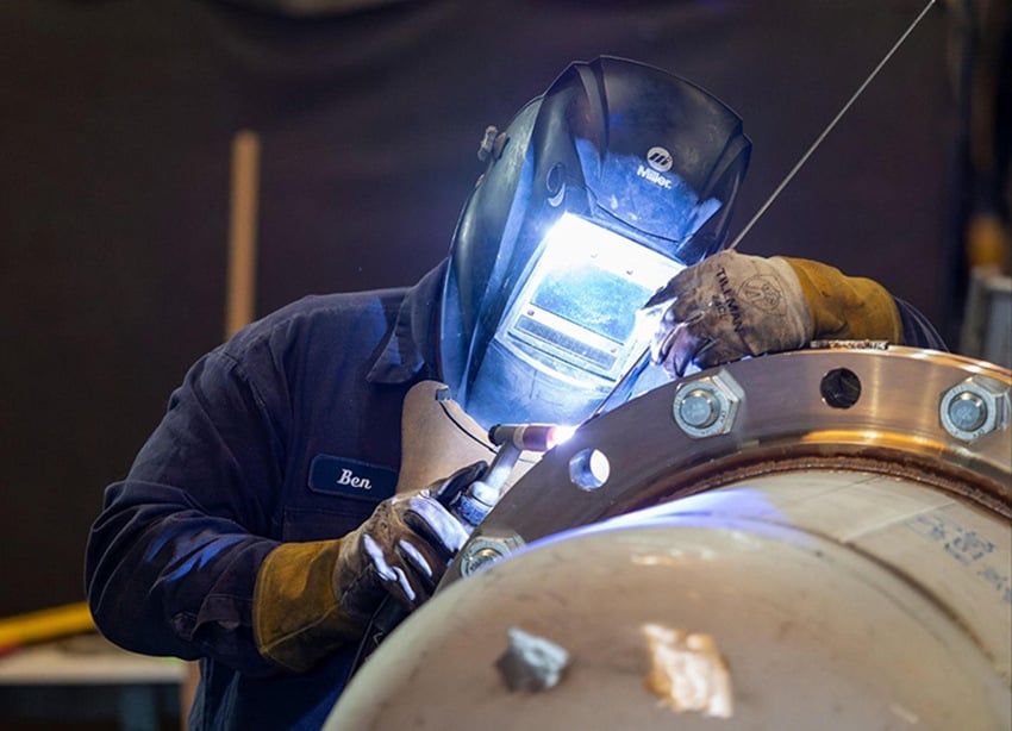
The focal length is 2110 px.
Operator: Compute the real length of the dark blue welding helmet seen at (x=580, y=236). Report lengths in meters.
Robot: About 0.355 m.
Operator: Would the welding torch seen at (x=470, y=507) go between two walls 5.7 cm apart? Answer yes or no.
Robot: Yes.
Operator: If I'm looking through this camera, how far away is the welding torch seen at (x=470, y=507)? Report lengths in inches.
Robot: About 64.0 in.
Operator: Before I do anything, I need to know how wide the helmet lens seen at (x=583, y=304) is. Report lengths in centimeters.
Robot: About 12.0 cm.
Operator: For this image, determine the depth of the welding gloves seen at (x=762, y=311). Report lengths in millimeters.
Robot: About 1575 mm.
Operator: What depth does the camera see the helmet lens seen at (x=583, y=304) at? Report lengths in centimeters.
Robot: About 187.2 cm.
